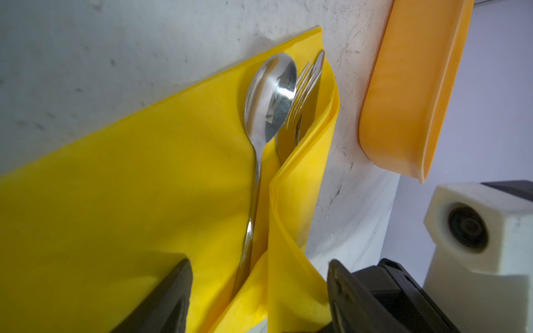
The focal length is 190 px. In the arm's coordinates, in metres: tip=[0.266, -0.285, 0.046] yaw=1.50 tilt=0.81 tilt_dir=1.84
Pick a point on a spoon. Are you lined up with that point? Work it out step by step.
Spoon: pixel (271, 95)
Spot straight below the gripper: (228, 247)
Gap right in the image: about 0.017 m
Gap up in the image: about 0.081 m
Image right, in the arm's axes = (cos(yaw), sin(yaw)) = (cos(1.50), sin(1.50)) = (0.071, 0.997)
Image up, in the arm's axes = (-sin(yaw), cos(yaw)) = (-0.997, 0.071)
Move = gap right * image right + gap up * image up = 0.017 * (0.071, 0.997) + 0.081 * (-0.997, 0.071) = (-0.080, 0.023) m
Goal = tip + move = (0.266, -0.285) + (-0.080, 0.023) = (0.186, -0.262) m
Distance to move = sqrt((-0.080)^2 + 0.023^2) = 0.083 m
Lined up (within 0.02 m)? 0.083 >= 0.02, so no
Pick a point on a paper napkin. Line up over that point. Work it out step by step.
Paper napkin: pixel (115, 187)
Spot straight below the gripper: (228, 247)
Gap right in the image: about -0.047 m
Gap up in the image: about 0.048 m
Image right, in the arm's axes = (cos(yaw), sin(yaw)) = (cos(1.50), sin(1.50)) = (0.071, 0.997)
Image up, in the arm's axes = (-sin(yaw), cos(yaw)) = (-0.997, 0.071)
Move = gap right * image right + gap up * image up = -0.047 * (0.071, 0.997) + 0.048 * (-0.997, 0.071) = (-0.051, -0.043) m
Goal = tip + move = (0.266, -0.285) + (-0.051, -0.043) = (0.215, -0.328) m
Distance to move = sqrt((-0.051)^2 + (-0.043)^2) = 0.067 m
Lined up before the move (within 0.02 m)? 0.067 >= 0.02, so no
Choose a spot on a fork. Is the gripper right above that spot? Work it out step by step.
Fork: pixel (304, 86)
Spot straight below the gripper: (228, 247)
Gap right in the image: about 0.063 m
Gap up in the image: about 0.092 m
Image right, in the arm's axes = (cos(yaw), sin(yaw)) = (cos(1.50), sin(1.50)) = (0.071, 0.997)
Image up, in the arm's axes = (-sin(yaw), cos(yaw)) = (-0.997, 0.071)
Move = gap right * image right + gap up * image up = 0.063 * (0.071, 0.997) + 0.092 * (-0.997, 0.071) = (-0.087, 0.069) m
Goal = tip + move = (0.266, -0.285) + (-0.087, 0.069) = (0.179, -0.216) m
Distance to move = sqrt((-0.087)^2 + 0.069^2) = 0.111 m
Lined up (within 0.02 m)? 0.111 >= 0.02, so no
